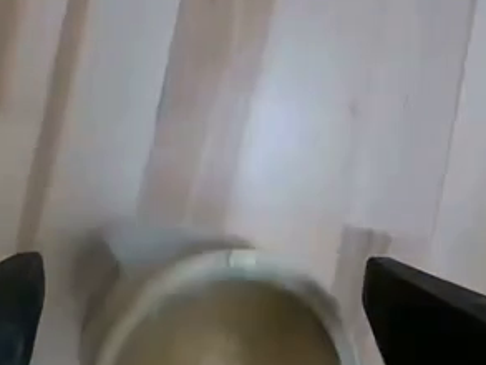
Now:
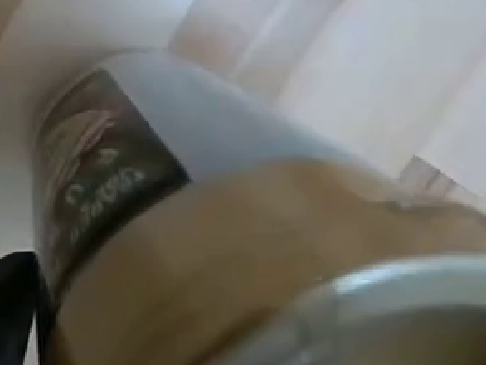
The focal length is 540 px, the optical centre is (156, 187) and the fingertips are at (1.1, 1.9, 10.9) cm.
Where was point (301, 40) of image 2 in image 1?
[225, 175]
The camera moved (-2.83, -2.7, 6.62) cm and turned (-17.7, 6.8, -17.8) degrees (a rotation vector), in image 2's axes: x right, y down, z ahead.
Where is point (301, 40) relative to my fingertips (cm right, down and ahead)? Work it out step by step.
Match in image 1: (225, 175)
Lens distortion: small
Corrected for the turn = (225, 175) rotated by (17.7, -6.8, 17.8) degrees = (190, 18)
Parallax in x = 190 - 301 = -111 px
Pixels from centre = 190 - 156 = 34 px
Depth = (focal length * move right - pixels from centre * move ahead) / parallax = (540 * (-2.83) - 34 * 6.62) / (-111) = (-1528.2 - 225.08) / (-111) = -1753.28 / (-111) = 15.8 cm
Right of the camera = (x - centre x) * depth / focal length = (301 - 156) * 15.8 / 540 = 4.2 cm
Down from the camera = (y - centre y) * depth / focal length = (40 - 187) * 15.8 / 540 = -4.3 cm
From the fingertips = (right, down, depth) - fingertips = (4.2, -4.3, 15.8) - (1.1, 1.9, 10.9) = (3.1, -6.2, 4.9) cm
If I closed now, would that point be between the fingertips? no
